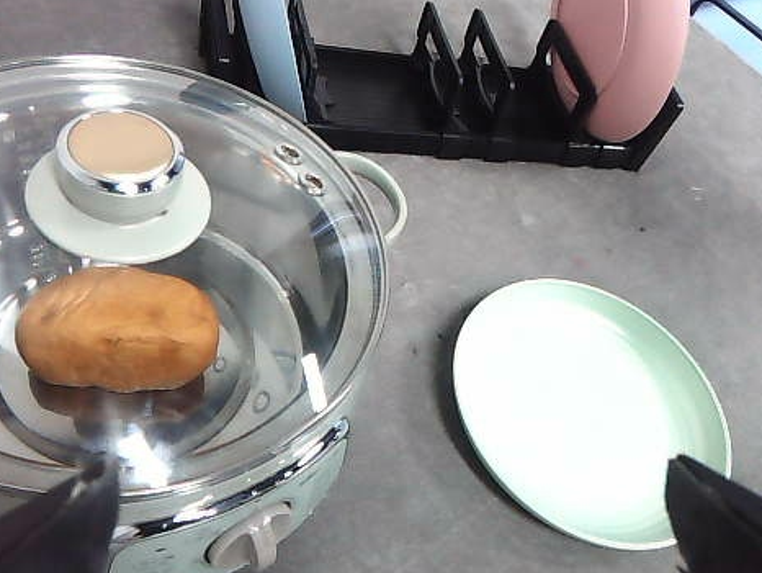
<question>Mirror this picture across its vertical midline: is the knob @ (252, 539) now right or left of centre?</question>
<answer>right</answer>
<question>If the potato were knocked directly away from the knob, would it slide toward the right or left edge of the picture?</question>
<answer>left</answer>
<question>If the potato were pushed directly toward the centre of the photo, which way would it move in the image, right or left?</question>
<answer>right</answer>
